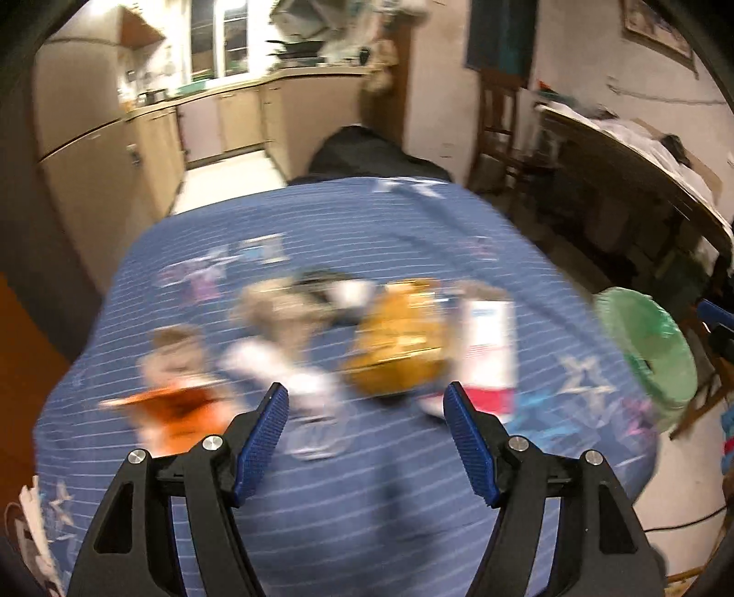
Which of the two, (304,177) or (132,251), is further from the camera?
(304,177)

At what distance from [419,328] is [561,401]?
145 mm

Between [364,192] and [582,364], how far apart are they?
0.374 m

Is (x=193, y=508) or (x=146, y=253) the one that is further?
(x=146, y=253)

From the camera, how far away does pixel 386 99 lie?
1.177 metres

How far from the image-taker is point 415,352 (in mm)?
176

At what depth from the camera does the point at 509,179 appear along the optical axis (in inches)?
64.50

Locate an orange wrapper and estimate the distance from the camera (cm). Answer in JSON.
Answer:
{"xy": [177, 404], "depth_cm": 15.9}

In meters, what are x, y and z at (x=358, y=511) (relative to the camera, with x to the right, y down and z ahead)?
(-0.005, 0.120, 0.140)

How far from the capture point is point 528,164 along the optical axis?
1166 mm

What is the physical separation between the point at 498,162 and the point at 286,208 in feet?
5.867

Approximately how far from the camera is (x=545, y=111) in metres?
0.663

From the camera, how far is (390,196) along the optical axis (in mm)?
402

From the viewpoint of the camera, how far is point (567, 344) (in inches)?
8.99

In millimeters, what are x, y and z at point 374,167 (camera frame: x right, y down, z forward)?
(33, -613, 1085)

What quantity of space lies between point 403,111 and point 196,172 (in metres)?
2.025

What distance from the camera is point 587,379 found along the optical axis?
0.661 feet

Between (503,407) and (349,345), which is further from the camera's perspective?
(349,345)

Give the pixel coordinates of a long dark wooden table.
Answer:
(633, 184)
